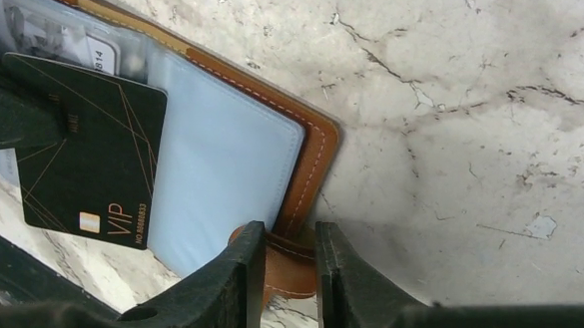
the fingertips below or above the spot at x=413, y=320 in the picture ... Above.
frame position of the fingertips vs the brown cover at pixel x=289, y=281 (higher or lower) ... Higher.
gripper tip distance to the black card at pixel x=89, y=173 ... 8.8 cm.
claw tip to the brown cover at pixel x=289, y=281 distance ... 2.0 cm.
